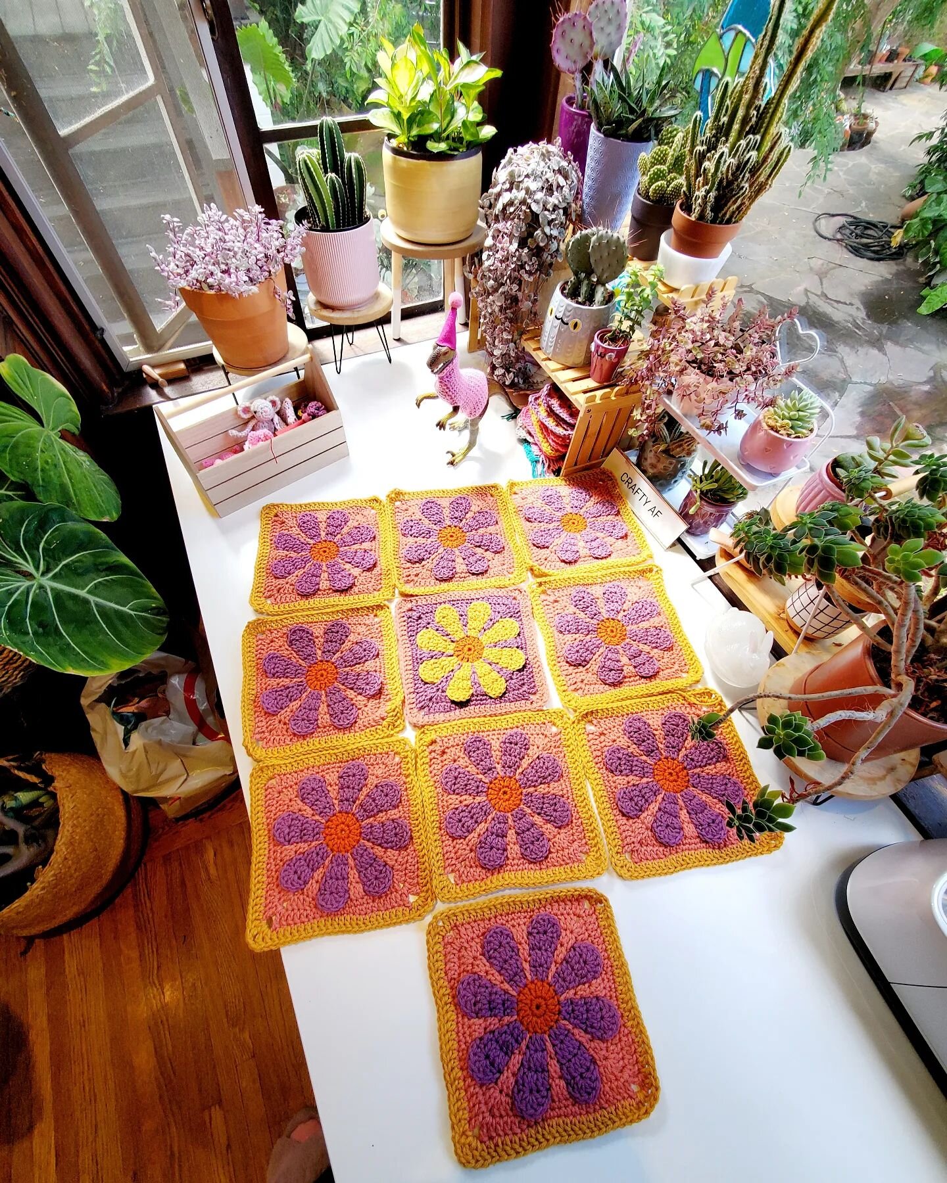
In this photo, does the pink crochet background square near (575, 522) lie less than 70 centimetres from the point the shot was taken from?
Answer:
No
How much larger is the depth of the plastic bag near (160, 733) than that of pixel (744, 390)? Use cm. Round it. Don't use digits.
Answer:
Twenty-nine centimetres
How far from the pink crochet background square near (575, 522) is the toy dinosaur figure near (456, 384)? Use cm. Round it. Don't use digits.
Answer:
Twenty-four centimetres
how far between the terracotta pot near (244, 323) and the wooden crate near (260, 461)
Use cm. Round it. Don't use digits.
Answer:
Seventeen centimetres
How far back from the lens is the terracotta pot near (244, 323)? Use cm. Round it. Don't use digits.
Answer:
Ninety-two centimetres
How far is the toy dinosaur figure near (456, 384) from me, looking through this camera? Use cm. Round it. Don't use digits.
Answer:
Ninety-four centimetres
